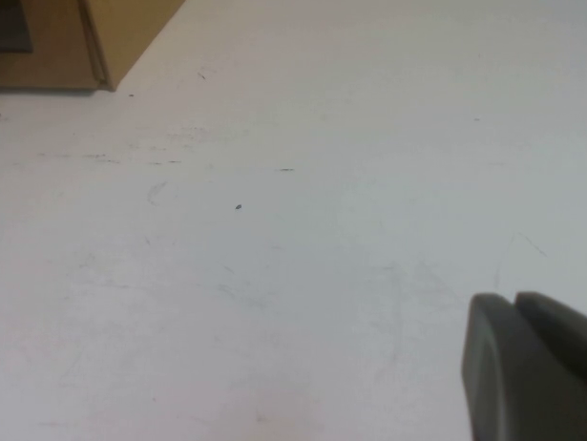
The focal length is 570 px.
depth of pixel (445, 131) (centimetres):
40.1
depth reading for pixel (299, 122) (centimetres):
41.9
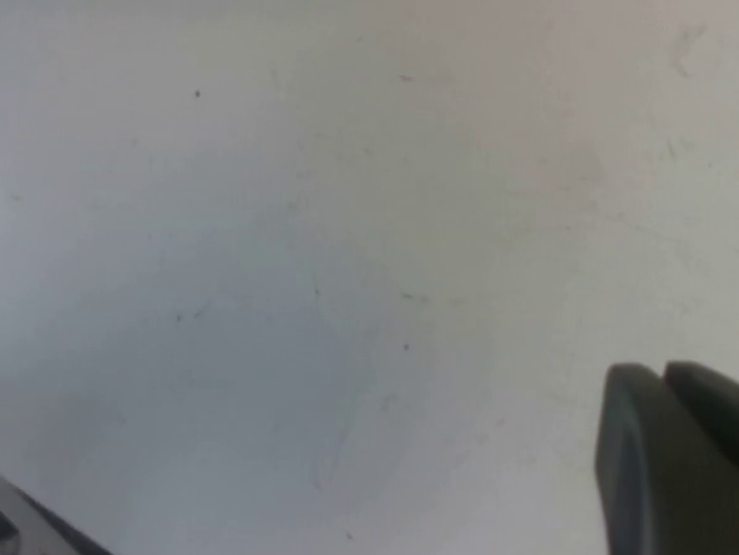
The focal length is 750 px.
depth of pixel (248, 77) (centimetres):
40.6
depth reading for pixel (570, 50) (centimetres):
35.3
